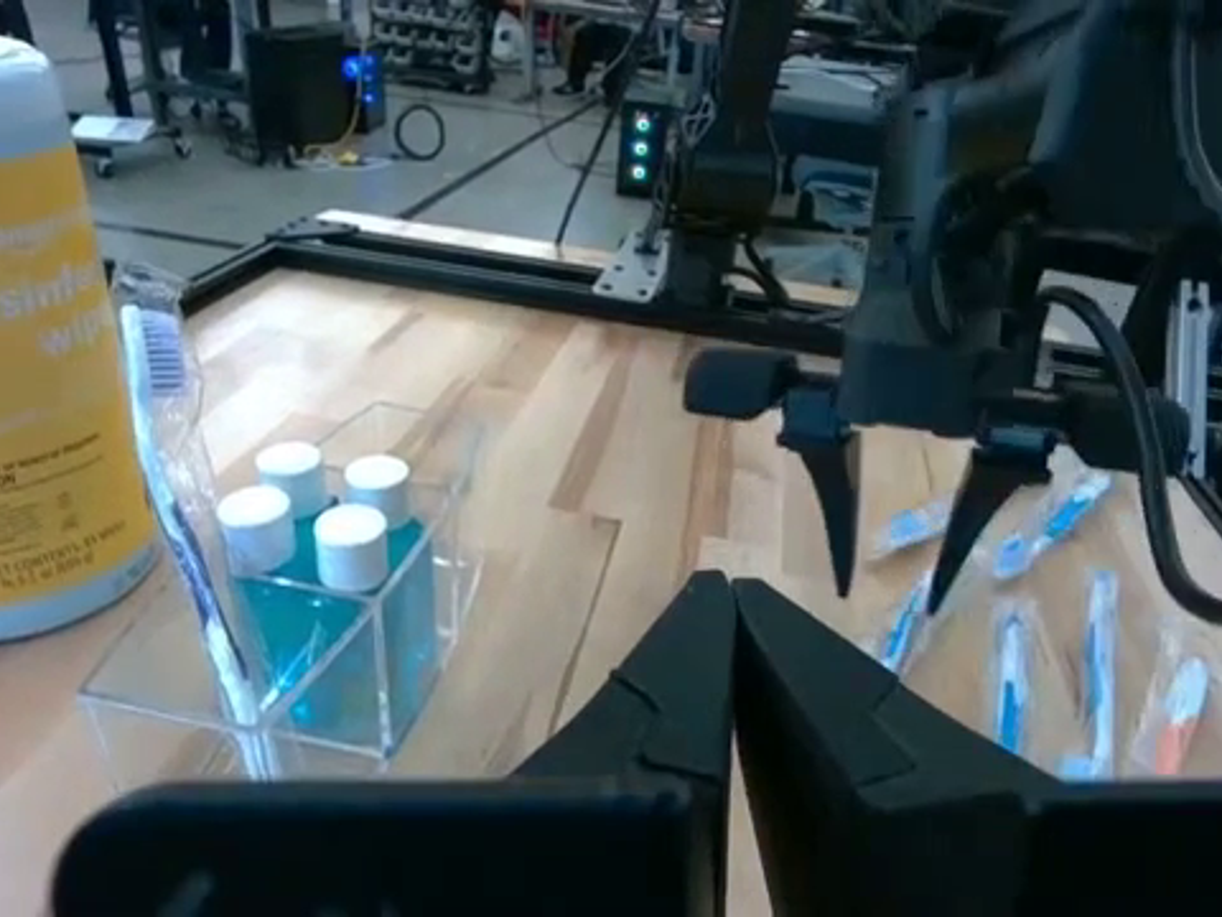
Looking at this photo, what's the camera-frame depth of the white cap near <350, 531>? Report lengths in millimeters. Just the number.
263
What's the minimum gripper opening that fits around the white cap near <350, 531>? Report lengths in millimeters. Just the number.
21
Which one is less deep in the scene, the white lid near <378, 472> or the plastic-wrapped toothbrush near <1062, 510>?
white lid
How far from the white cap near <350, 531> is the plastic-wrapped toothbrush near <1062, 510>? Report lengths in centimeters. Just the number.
41.9
